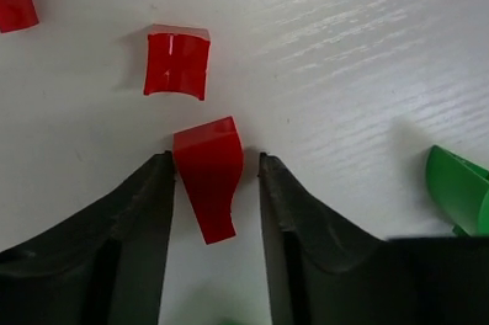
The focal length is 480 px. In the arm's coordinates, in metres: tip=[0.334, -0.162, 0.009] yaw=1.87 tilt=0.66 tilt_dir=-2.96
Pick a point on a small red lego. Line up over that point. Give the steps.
Small red lego: at (207, 175)
Spot straight below the gripper: (214, 165)
Gap right in the picture ≈ -0.002 m
Gap up in the picture ≈ 0.000 m
Picture right, in the arm's axes = (cos(yaw), sin(yaw)) = (cos(1.87), sin(1.87)) = (-0.295, 0.956)
Picture up, in the arm's axes = (-sin(yaw), cos(yaw)) = (-0.956, -0.295)
Move = gap right · picture right + gap up · picture up = -0.002 · (-0.295, 0.956) + 0.000 · (-0.956, -0.295) = (0.001, -0.002) m
Target = tip + move = (0.334, -0.162) + (0.001, -0.002) = (0.335, -0.164) m
Length of the move = √(0.001² + (-0.002)²) = 0.002 m
Lined up before moving (within 0.02 m)? 0.002 < 0.02, so yes
